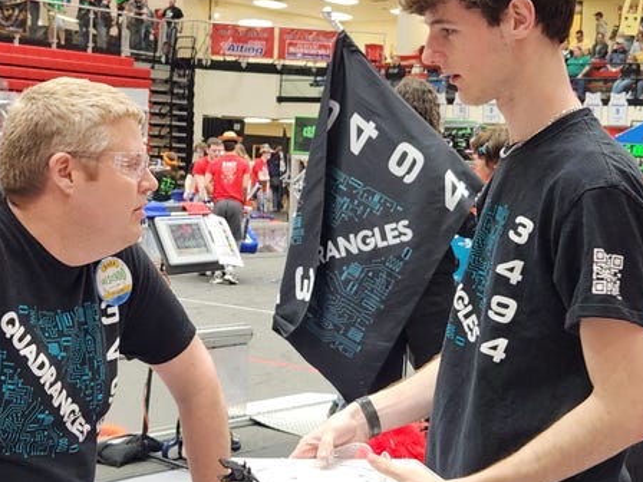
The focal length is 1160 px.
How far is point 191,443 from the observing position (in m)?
2.04

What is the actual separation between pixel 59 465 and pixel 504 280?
0.75 m

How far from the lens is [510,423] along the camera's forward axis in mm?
1575

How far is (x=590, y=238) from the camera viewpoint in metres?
1.47

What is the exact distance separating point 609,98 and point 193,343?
19521mm

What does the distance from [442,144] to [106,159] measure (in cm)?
165

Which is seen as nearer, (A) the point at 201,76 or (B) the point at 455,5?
(B) the point at 455,5

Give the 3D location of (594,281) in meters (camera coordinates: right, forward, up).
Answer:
(0.34, 1.45, -0.05)

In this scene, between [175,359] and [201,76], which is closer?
[175,359]

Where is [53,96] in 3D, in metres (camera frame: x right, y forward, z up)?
(-0.41, 1.78, 0.22)

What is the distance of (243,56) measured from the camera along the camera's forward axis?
2712 cm

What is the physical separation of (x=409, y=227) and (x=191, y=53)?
24074mm

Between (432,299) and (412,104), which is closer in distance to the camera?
(432,299)

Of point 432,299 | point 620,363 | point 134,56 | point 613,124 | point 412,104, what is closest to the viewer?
point 620,363

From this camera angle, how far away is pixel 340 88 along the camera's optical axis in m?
3.43

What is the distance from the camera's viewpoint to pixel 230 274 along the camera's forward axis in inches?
549

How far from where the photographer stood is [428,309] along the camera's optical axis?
322 centimetres

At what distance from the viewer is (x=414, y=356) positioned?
325cm

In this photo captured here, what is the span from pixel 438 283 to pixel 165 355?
4.42ft

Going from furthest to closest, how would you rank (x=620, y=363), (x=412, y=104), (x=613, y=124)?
(x=613, y=124) → (x=412, y=104) → (x=620, y=363)

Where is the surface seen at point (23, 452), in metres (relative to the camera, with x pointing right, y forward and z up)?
(-0.45, 1.75, -0.32)

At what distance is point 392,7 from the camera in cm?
2947

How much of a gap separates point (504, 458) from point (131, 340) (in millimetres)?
733
